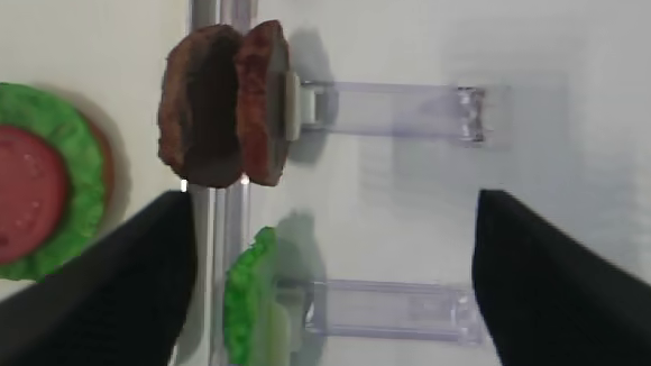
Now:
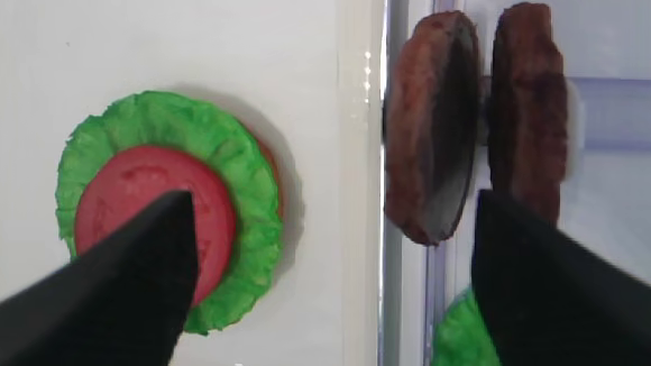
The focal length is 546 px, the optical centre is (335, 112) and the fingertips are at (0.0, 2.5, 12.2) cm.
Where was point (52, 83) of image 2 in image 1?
out of view
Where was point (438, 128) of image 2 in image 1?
[196, 98]
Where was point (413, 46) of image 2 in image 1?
[181, 42]
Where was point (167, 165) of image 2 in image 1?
[13, 141]
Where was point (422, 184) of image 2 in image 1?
[180, 133]
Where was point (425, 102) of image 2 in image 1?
[182, 76]
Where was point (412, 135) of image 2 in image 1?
[171, 96]
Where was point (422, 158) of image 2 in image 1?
[180, 115]
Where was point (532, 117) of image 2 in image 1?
[244, 82]
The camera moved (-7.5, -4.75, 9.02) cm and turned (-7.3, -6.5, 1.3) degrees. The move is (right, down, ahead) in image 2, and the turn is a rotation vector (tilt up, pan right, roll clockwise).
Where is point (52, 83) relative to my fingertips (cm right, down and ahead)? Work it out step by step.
Match in image 1: out of view, so can't triangulate
Depth ≈ 29.9 cm
Right of the camera ≈ -15.3 cm
Down from the camera ≈ -1.6 cm
From the fingertips = (right, down, depth) - fingertips = (-15.3, -1.6, 29.9) - (0.0, 2.5, 12.2) = (-15.3, -4.1, 17.7) cm
Between the fingers? no
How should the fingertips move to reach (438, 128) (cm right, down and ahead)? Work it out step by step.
Match in image 1: (196, 98)
Lens distortion: small
With the camera's turn undone = (196, 98) rotated by (7.3, 6.5, -1.3) degrees = (258, 31)
Parallax in x = 258 - 438 = -180 px
Pixels from centre = 258 - 335 = -77 px
Depth = (focal length × move right - pixels from centre × move ahead) / parallax = (546 × (-7.5) - (-77) × 9.02) / (-180) = (-4095 - (-694.54)) / (-180) = -3400.46 / (-180) = 18.9 cm
Right of the camera = (x - centre x) × depth / focal length = (438 - 335) × 18.9 / 546 = 3.6 cm
Down from the camera = (y - centre y) × depth / focal length = (128 - 112) × 18.9 / 546 = 0.6 cm
From the fingertips = (right, down, depth) - fingertips = (3.6, 0.6, 18.9) - (0.0, 2.5, 12.2) = (3.6, -1.9, 6.7) cm
Between the fingers? no
